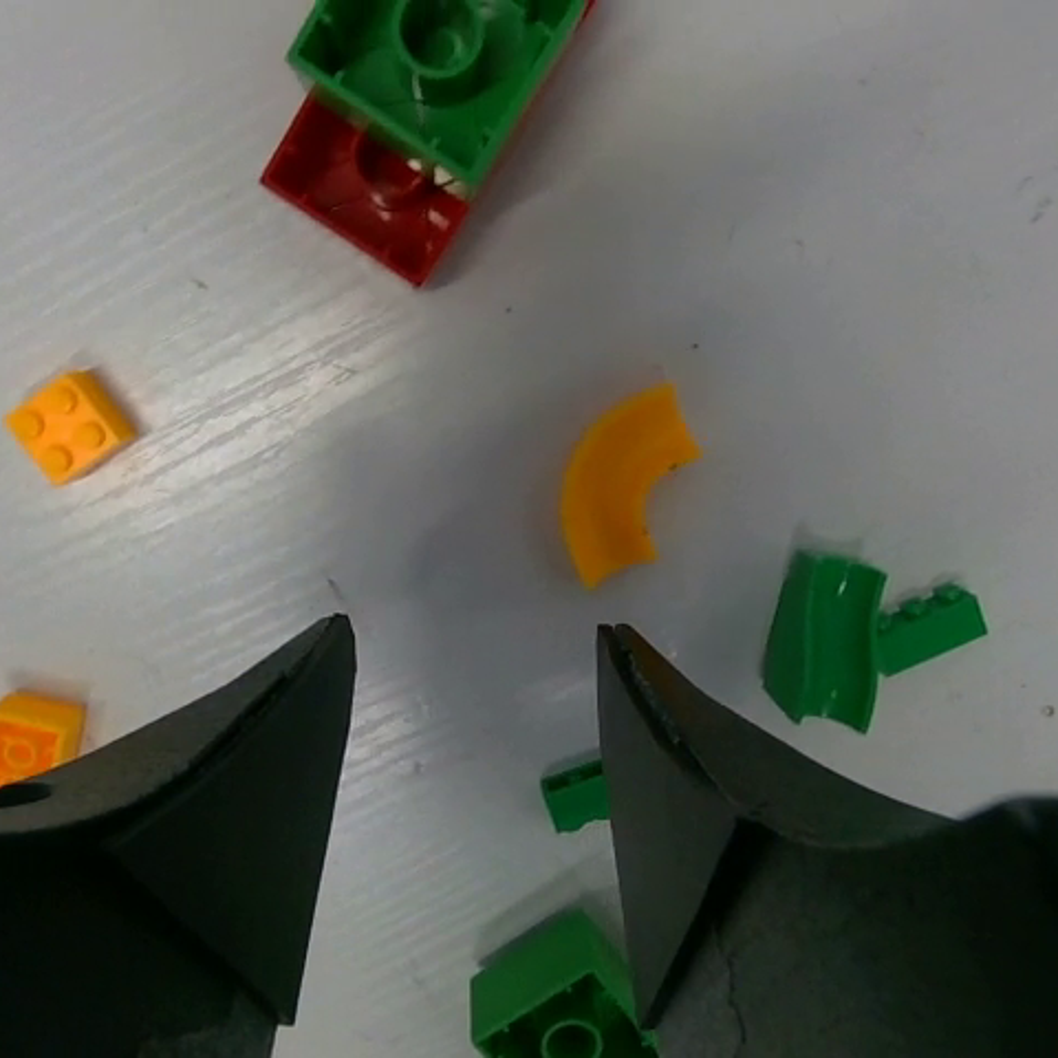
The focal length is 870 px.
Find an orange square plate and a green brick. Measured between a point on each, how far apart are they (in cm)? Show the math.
Orange square plate: at (71, 426), depth: about 16.2 cm
Green brick: at (565, 1003), depth: about 18.4 cm
Offset across the image: about 15.4 cm
Depth offset = 18.4 - 16.2 = 2.2 cm
Distance = sqrt(offset across the image^2 + depth offset^2) = sqrt(15.4^2 + 2.2^2) = 15.6 cm
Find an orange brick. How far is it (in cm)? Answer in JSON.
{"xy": [27, 739], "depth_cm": 17.5}
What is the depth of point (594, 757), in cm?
19.2
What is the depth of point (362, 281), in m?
0.168
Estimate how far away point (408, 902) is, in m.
0.198
